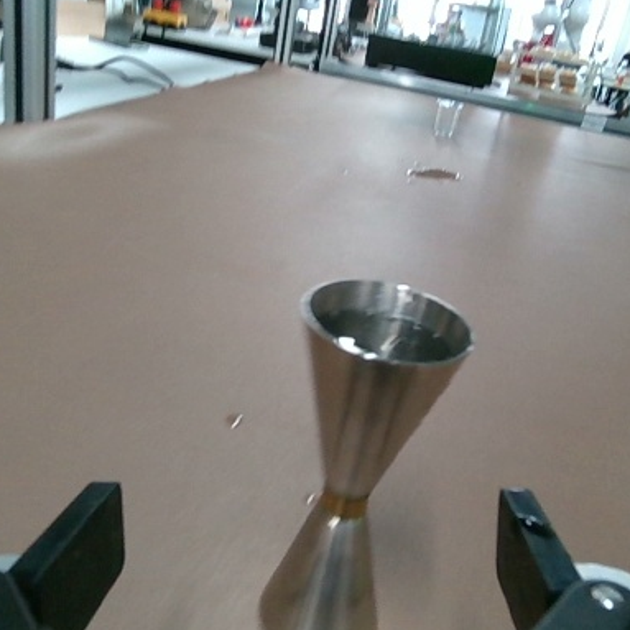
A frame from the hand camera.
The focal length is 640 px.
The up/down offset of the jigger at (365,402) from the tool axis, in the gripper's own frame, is 3.1 cm up.
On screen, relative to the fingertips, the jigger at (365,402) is higher.
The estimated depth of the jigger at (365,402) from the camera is 16.3 cm.
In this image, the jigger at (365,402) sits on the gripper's right.
